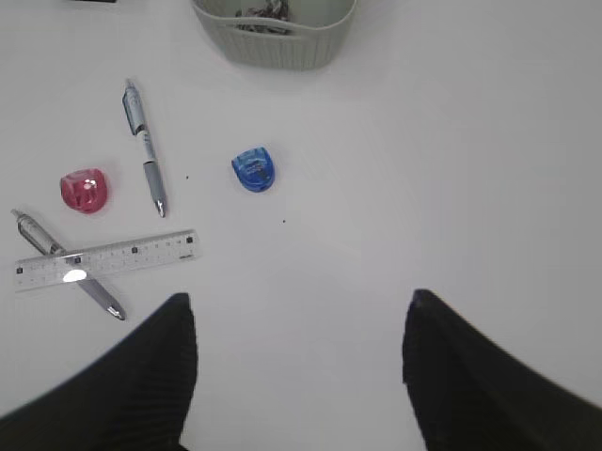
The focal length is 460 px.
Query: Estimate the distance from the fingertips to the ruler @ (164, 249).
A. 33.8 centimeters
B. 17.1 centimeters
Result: A. 33.8 centimeters
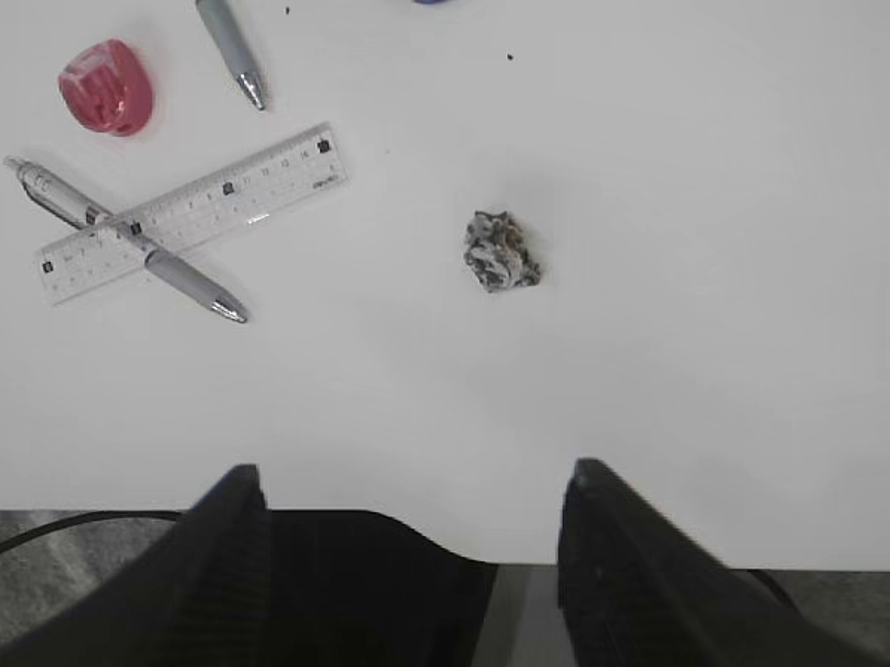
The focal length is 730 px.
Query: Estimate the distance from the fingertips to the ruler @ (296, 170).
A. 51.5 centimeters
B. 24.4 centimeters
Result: B. 24.4 centimeters
